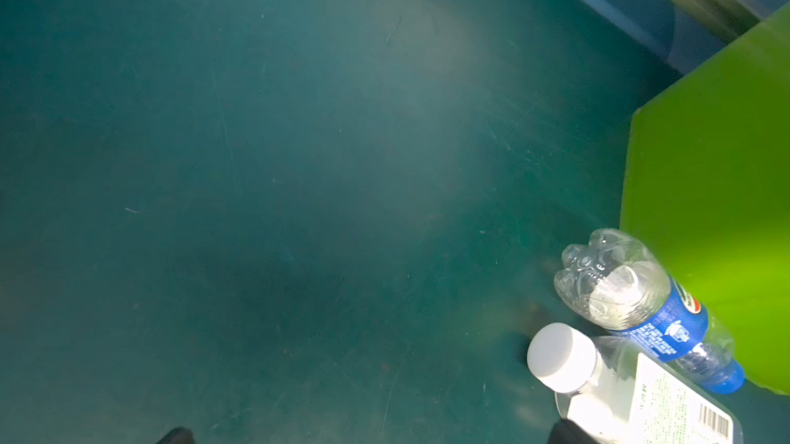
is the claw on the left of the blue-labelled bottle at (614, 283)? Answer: Yes.
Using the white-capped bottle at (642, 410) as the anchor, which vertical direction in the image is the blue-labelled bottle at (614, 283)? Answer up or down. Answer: Up.
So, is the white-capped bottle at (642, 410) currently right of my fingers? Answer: Yes.
